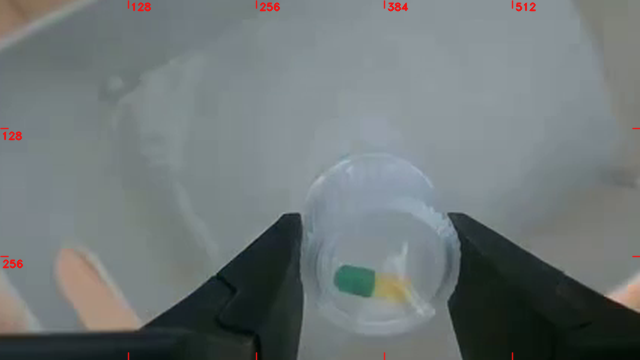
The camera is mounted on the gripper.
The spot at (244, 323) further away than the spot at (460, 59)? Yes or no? No
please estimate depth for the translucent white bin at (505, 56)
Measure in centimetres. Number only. 18.8
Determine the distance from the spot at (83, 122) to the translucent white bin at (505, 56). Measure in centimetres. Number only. 15.8
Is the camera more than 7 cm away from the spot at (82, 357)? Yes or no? No
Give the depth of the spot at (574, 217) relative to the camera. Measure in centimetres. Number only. 20.0
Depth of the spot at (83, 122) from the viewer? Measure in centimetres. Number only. 16.7
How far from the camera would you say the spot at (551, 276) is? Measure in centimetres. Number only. 7.5
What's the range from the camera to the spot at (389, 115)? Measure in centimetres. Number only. 18.5
